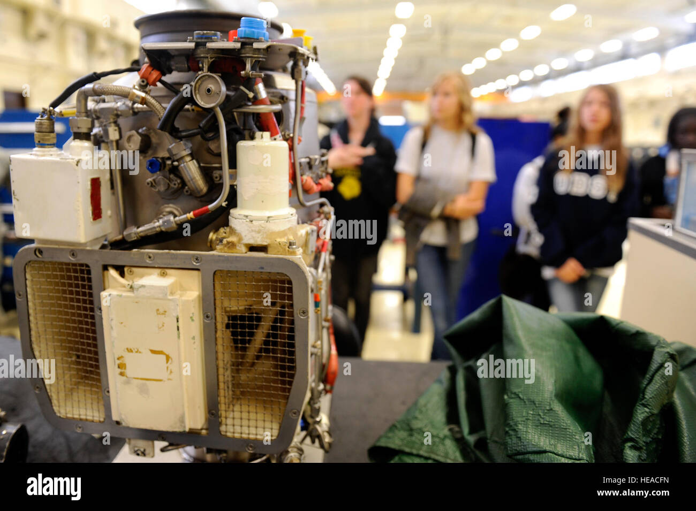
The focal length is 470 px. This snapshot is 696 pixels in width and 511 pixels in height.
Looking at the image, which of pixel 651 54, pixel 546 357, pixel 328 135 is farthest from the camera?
pixel 651 54

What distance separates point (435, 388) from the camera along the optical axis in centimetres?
111

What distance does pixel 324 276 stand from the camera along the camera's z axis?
108 centimetres

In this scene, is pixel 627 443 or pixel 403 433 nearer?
pixel 627 443

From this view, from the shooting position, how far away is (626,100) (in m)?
9.84

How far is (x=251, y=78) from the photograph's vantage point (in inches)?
32.2

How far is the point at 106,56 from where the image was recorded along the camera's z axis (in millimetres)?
5746

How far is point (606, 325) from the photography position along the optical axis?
3.37 ft

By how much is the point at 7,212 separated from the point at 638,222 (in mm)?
3841

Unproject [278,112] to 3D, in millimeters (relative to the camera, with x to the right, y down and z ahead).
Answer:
(-133, -273, 889)

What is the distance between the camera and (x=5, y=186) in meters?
3.22

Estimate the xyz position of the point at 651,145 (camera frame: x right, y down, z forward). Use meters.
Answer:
(5.25, -1.91, 8.09)

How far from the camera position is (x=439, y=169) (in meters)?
2.26

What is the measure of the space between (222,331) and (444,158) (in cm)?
170

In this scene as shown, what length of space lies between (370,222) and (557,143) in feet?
3.41

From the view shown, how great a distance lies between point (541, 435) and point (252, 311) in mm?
559

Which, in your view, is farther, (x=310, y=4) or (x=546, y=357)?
(x=310, y=4)

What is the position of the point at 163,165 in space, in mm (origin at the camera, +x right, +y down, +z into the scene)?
(-335, -164, 847)

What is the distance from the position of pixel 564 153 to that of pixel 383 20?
7.22 metres

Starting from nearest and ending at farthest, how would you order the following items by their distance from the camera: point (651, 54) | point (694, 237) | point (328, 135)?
1. point (694, 237)
2. point (328, 135)
3. point (651, 54)

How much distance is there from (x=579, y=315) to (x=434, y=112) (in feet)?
4.80

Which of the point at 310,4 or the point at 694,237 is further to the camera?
the point at 310,4

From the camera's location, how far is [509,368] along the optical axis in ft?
3.05
